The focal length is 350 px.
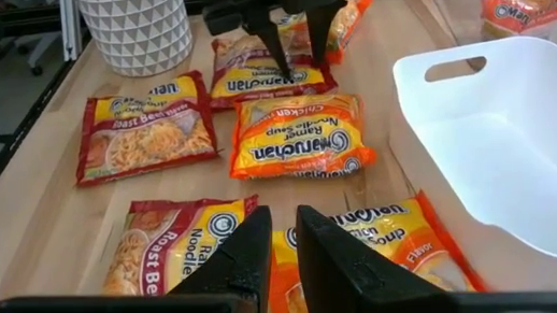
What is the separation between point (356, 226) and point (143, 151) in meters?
0.212

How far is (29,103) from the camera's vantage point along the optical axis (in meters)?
1.934

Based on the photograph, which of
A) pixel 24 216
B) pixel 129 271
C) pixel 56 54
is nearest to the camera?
pixel 129 271

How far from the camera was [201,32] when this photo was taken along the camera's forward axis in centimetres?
55.2

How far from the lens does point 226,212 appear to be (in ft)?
0.899

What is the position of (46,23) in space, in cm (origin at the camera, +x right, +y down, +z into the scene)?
(-40.7, -23.4, 59.6)

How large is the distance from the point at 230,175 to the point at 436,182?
163mm

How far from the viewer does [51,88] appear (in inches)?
18.66

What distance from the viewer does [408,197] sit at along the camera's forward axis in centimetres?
30.5

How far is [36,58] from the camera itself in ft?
7.418

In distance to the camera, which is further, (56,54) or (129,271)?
(56,54)

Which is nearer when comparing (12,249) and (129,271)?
(129,271)

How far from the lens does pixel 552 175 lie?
306 millimetres

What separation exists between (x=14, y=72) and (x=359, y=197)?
2.699m

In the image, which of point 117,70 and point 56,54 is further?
point 56,54

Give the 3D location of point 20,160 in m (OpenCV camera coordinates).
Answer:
(-0.288, 0.005, 0.375)

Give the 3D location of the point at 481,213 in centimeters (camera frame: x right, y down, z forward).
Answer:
(16.0, 4.5, 28.5)

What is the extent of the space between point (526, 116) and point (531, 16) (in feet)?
0.397

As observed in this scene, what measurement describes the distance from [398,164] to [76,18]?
0.522 metres

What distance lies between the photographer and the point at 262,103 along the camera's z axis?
0.365 metres

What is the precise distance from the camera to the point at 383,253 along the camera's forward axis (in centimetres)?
23.9

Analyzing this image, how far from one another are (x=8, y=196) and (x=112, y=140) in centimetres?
12.4

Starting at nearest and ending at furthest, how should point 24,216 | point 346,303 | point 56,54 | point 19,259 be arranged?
1. point 346,303
2. point 19,259
3. point 24,216
4. point 56,54
